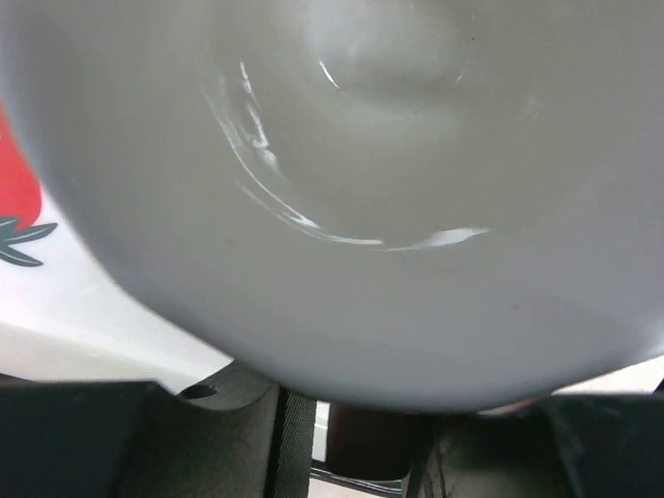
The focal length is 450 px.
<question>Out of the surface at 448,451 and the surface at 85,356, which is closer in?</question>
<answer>surface at 448,451</answer>
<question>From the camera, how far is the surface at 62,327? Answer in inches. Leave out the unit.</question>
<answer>7.5</answer>
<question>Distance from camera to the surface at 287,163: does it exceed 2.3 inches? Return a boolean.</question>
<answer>True</answer>
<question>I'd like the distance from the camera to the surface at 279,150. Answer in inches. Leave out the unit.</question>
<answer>3.8</answer>
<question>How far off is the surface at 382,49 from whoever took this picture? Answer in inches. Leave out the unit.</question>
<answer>3.8</answer>
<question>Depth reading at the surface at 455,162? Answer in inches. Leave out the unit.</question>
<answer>3.7</answer>
